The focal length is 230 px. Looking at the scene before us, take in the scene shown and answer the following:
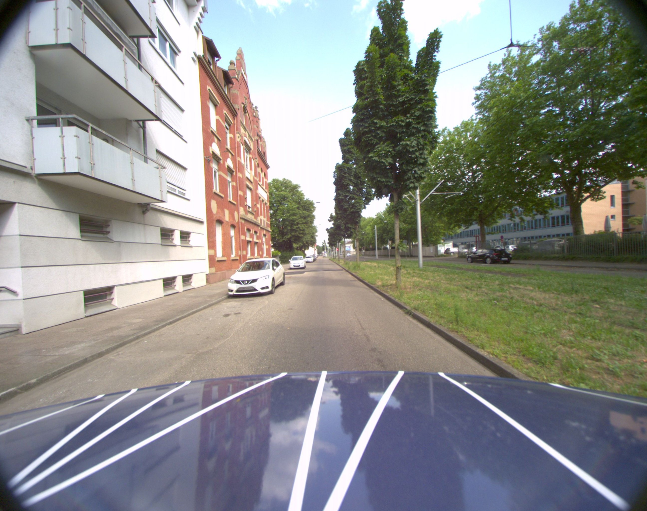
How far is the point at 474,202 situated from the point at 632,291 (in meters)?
25.8

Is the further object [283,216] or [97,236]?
[283,216]

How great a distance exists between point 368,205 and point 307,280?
9.02m

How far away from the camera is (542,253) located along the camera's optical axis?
20.4 meters

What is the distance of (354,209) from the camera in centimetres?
1726

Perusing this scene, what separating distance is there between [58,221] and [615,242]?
29.0m

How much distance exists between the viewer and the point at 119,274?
23.7 ft

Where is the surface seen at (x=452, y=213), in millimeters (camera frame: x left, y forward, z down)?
(-17575, 31177, -6137)

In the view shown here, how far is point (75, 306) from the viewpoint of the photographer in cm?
586

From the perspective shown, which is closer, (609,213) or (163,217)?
(163,217)

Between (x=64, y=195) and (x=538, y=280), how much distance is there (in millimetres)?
16338

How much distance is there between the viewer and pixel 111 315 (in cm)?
686

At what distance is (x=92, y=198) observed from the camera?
6.43 metres

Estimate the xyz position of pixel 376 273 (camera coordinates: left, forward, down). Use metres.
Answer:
(-3.51, 15.52, 1.07)

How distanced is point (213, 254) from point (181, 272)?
3097 millimetres

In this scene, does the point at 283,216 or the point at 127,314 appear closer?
the point at 127,314

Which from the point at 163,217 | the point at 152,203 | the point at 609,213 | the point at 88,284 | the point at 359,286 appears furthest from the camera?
the point at 609,213

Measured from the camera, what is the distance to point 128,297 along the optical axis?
7.48 m

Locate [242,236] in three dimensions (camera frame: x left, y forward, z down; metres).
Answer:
(6.45, 17.88, -1.70)

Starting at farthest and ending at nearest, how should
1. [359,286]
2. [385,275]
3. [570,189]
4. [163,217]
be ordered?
1. [570,189]
2. [385,275]
3. [359,286]
4. [163,217]

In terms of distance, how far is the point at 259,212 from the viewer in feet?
75.3

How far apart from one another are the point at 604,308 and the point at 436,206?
31.8m

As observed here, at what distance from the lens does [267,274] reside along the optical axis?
370 inches
